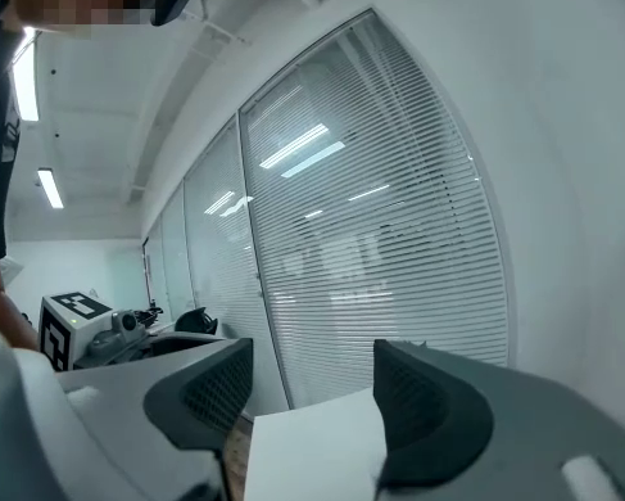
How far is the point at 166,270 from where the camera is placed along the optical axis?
2371 mm

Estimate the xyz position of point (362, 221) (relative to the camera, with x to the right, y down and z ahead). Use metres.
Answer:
(0.201, -0.115, 0.759)

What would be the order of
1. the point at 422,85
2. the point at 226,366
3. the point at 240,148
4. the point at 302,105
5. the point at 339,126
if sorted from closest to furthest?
the point at 226,366
the point at 422,85
the point at 339,126
the point at 302,105
the point at 240,148

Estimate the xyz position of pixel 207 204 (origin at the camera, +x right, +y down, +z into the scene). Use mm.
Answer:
(-894, -383, 1498)

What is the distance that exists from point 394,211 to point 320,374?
86.1 centimetres

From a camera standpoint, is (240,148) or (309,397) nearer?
(309,397)

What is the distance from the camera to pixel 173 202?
2085 millimetres

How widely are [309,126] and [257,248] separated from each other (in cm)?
73.7

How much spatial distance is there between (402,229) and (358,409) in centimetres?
59.8

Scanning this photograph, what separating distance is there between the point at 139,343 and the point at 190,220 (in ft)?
6.343

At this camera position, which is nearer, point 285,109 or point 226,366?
point 226,366

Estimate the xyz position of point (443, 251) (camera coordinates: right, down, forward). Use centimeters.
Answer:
(44.8, 0.5, 59.4)

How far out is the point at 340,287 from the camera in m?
0.830

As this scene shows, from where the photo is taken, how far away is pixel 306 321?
3.111ft

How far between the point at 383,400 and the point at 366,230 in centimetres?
71.1

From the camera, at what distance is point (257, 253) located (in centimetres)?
112.5

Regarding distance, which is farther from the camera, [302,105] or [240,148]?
[240,148]

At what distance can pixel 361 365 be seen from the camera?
784mm

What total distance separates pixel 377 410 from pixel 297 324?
612 millimetres

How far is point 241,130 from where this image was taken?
3.890 feet

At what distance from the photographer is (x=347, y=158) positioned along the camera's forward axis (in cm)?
77.6

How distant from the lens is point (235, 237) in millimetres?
1252

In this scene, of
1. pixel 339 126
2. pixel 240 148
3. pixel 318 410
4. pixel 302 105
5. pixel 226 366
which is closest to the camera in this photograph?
pixel 226 366
